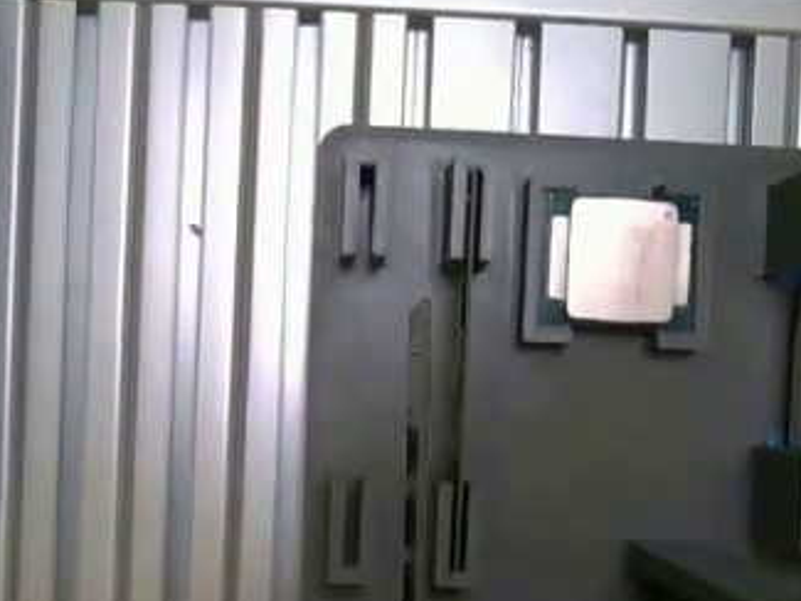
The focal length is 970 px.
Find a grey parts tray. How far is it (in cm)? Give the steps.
Position in the image: (575, 444)
Edge pixels: (305, 424), (758, 445)
Apparent span = sqrt((758 - 305)**2 + (445 - 424)**2) = 453 px
Physical span ~ 16.4 cm
Depth = focal length * physical span / apparent span = 970 * 16.4 / 453 = 35.1 cm
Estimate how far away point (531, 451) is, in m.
0.347
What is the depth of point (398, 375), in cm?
34.6
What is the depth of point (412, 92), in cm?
35.4
